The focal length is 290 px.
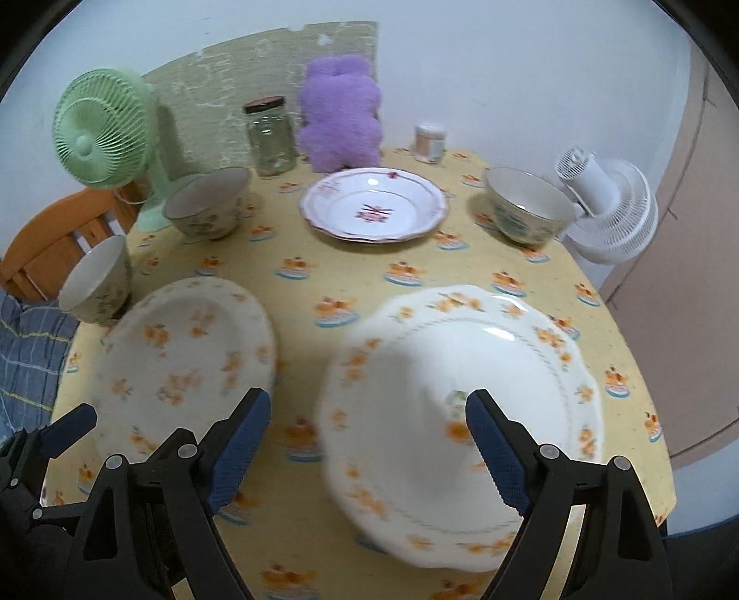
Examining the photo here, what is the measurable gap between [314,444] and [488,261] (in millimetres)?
261

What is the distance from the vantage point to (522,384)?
0.197 m

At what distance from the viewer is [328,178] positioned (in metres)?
0.357

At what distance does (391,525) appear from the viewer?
137 mm

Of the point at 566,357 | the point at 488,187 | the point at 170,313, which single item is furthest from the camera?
the point at 488,187

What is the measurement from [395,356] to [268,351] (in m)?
0.096

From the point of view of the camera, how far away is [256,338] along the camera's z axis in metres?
0.208

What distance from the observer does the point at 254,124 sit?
35.7cm

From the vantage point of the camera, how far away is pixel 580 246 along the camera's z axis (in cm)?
51.5

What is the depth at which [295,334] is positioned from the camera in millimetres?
247

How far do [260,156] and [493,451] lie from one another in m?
0.505

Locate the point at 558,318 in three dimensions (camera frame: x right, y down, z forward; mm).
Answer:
(201, 2, 251)

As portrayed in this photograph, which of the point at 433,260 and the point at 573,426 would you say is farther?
the point at 433,260

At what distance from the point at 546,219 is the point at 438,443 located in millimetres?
245

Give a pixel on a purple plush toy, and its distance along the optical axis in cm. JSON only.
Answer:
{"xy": [342, 120], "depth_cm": 36.7}

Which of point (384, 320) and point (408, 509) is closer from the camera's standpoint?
point (408, 509)

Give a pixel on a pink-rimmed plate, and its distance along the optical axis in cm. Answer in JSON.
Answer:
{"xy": [374, 210], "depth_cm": 35.0}

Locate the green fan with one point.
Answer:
(104,127)

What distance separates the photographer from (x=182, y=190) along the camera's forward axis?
1.013 feet

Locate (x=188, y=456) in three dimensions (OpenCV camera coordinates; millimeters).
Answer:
(-53, 42, 65)

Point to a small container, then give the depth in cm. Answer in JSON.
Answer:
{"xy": [429, 141], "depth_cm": 42.4}

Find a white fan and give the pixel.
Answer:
[609, 208]

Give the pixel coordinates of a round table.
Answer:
[614,333]
